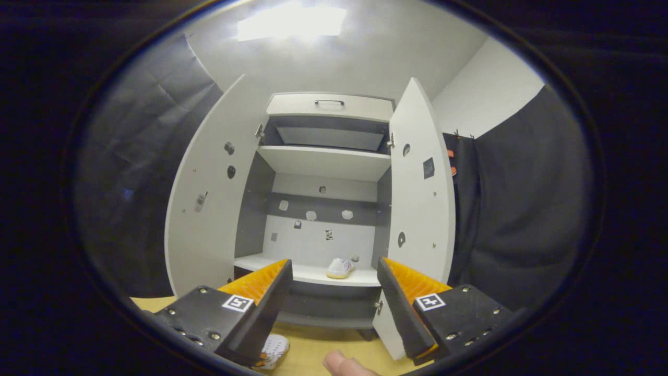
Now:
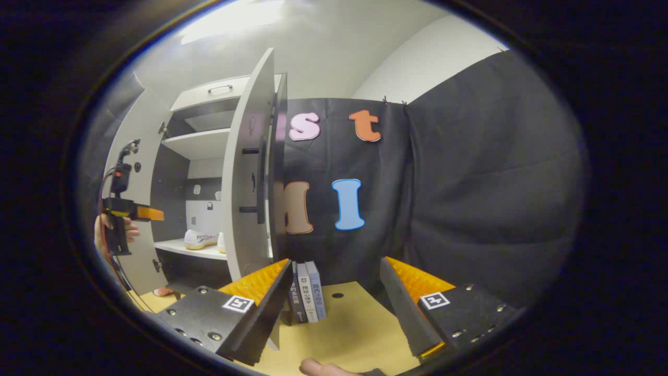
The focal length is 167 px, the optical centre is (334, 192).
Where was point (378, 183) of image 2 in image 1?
hidden
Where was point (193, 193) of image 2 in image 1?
[278, 208]
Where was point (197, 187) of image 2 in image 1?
[284, 202]
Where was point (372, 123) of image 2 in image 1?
[450, 157]
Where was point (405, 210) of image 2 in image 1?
[470, 240]
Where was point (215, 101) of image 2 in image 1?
[325, 116]
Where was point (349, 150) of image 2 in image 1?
hidden
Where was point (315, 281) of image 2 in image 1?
hidden
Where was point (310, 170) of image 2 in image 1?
hidden
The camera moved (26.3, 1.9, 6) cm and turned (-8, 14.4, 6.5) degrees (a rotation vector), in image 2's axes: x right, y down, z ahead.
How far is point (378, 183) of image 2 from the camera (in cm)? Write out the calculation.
In image 1: hidden, so can't triangulate
Depth by eye ≈ 99.6 cm
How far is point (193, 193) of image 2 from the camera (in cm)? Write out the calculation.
In image 1: (278, 208)
Lens distortion: too large to triangulate
Depth by eye ≈ 60.8 cm
